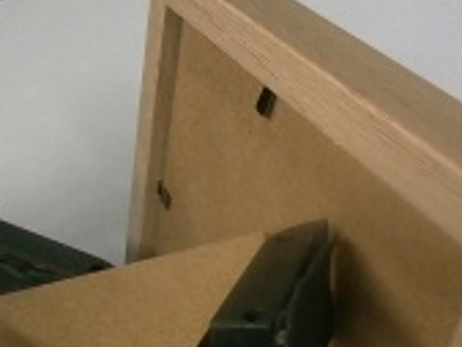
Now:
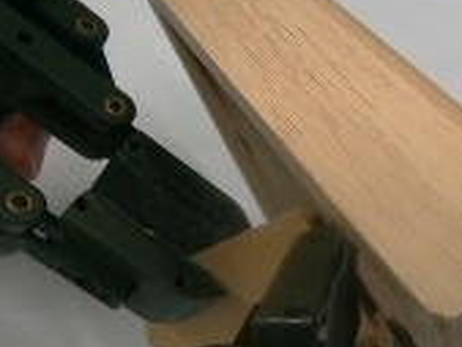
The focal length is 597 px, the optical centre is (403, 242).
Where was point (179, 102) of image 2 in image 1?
[79, 189]
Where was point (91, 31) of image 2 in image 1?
moved
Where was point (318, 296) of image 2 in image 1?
on the gripper
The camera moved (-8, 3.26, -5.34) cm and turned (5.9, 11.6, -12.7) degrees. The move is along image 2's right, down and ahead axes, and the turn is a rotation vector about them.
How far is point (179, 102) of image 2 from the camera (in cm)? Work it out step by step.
Match in image 1: (79, 189)
Lens distortion: small
Corrected for the turn = (79, 189) rotated by (-5.9, -11.6, 12.7) degrees = (-77, 153)
Parallax in x = -77 − 179 = -256 px
Pixels from centre = -77 − 403 = -480 px
Depth = (focal length × move right − pixels from centre × move ahead) / parallax = (597 × (-8) − (-480) × (-5.34)) / (-256) = (-4776 − 2563.2) / (-256) = -7339.2 / (-256) = 28.7 cm
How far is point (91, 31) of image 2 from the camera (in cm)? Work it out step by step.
Match in image 1: it moved, so can't triangulate
Depth ≈ 14.8 cm
